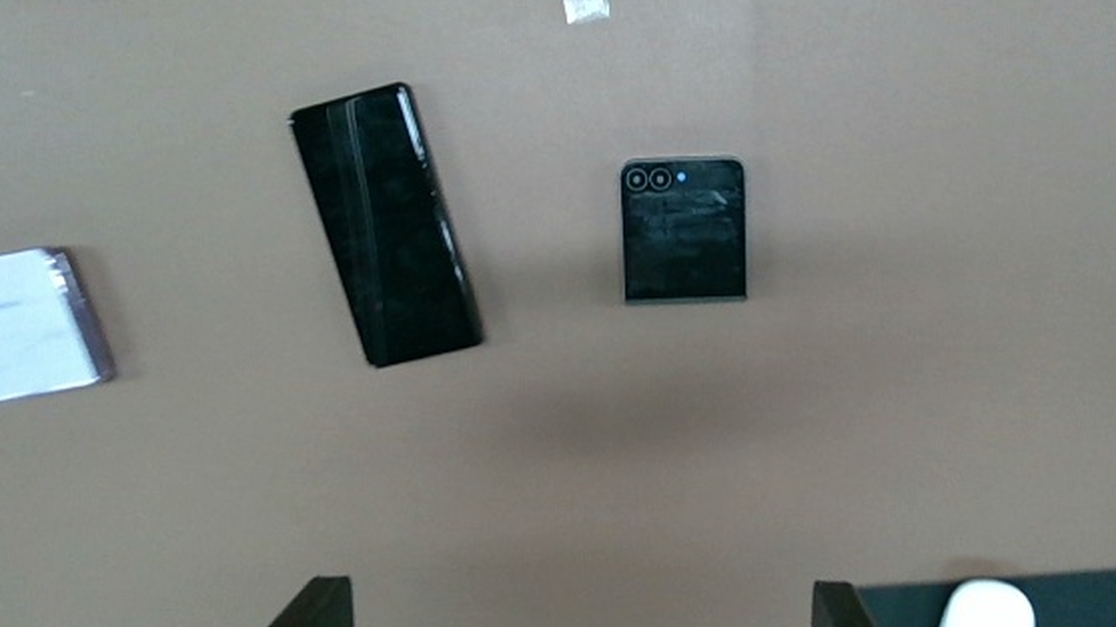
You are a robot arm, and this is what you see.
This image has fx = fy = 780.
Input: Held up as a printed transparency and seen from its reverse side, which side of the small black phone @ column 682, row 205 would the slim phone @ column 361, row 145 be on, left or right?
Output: Right.
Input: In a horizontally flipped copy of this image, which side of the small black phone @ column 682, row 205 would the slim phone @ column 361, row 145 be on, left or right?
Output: Right.
